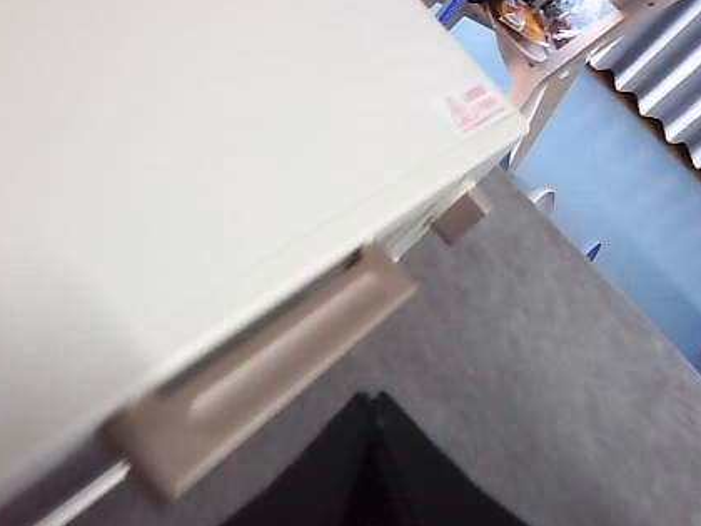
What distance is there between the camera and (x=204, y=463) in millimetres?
209

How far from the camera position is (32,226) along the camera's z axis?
0.674ft

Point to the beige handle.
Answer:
(266, 373)

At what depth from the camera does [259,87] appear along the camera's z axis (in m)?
0.29

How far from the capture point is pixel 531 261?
695 mm

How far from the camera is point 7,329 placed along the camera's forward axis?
0.610 feet

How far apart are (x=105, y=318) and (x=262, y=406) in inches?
2.15

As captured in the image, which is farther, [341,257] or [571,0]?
[571,0]

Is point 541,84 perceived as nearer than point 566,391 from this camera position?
No

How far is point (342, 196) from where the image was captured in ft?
0.92

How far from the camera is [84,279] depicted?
20.4 cm

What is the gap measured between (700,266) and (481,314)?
217.8cm

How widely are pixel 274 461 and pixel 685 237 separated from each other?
2453 millimetres

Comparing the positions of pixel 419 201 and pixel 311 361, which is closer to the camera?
pixel 311 361

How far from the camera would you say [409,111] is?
0.34 metres

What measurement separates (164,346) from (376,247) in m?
0.11

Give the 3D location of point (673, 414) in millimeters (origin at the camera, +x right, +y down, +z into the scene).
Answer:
(291, 137, 679)

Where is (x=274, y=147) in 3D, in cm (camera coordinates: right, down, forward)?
(-2.7, -4.2, 27.4)
